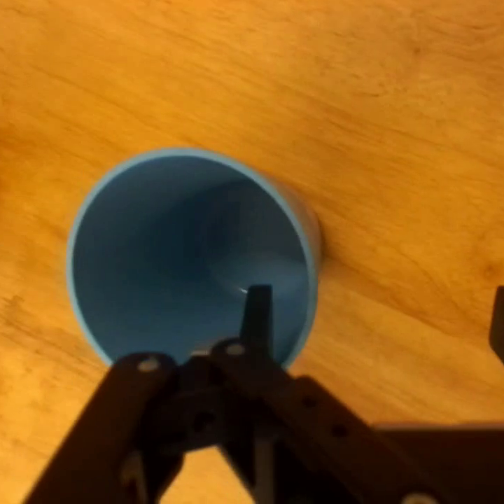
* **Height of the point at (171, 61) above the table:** 0 mm
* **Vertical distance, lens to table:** 220 mm
